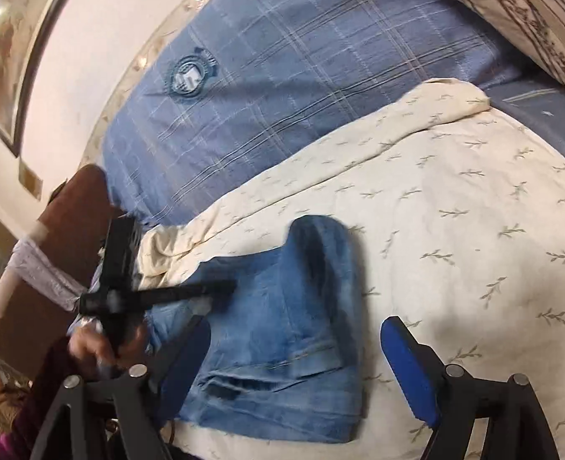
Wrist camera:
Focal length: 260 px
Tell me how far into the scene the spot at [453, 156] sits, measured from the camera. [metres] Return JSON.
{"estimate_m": 0.220}
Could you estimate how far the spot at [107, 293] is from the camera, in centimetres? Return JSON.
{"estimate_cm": 20.9}
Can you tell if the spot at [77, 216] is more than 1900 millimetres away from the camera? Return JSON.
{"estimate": false}
